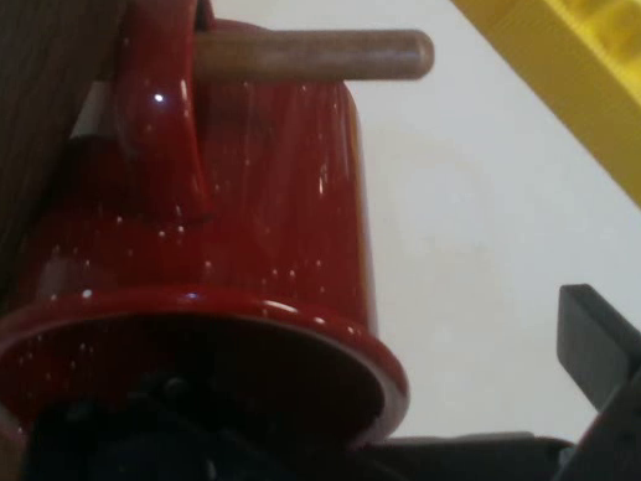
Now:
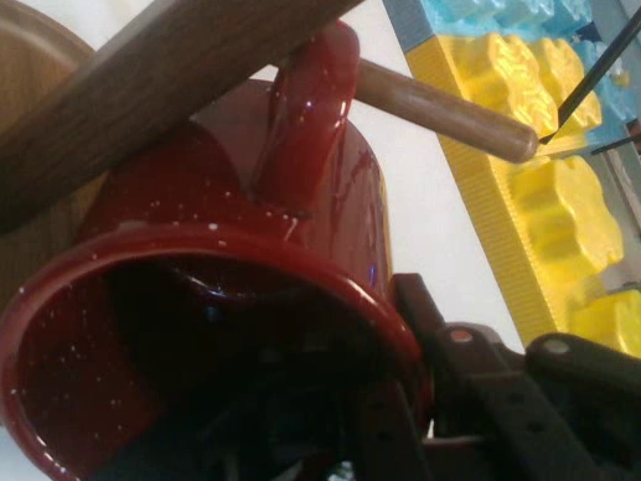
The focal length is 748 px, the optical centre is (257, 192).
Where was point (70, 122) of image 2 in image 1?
out of view
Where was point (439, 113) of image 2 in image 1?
[303, 61]
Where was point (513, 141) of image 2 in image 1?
[399, 58]
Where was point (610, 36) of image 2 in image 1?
out of view
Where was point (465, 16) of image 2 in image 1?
out of view
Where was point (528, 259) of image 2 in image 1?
[607, 67]
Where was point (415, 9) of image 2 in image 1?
out of view
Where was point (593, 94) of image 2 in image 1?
out of view
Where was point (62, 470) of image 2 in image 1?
out of view
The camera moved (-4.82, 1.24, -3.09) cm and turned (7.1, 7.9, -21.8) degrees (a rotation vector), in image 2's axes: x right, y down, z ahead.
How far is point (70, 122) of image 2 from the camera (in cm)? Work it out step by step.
Match in image 1: out of view, so can't triangulate
Depth by eye ≈ 20.5 cm
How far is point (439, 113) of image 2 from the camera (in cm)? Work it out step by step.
Match in image 1: (303, 61)
Lens distortion: small
Without the rotation = (303, 61) rotated by (-7.1, -7.9, 21.8) degrees = (230, 160)
Shift in x = 230 - 439 = -209 px
Pixels from centre = 230 - 257 = -27 px
Depth = (focal length × move right - pixels from centre × move ahead) / shift = (748 × (-4.82) - (-27) × (-3.09)) / (-209) = (-3605.36 - 83.43) / (-209) = -3688.79 / (-209) = 17.6 cm
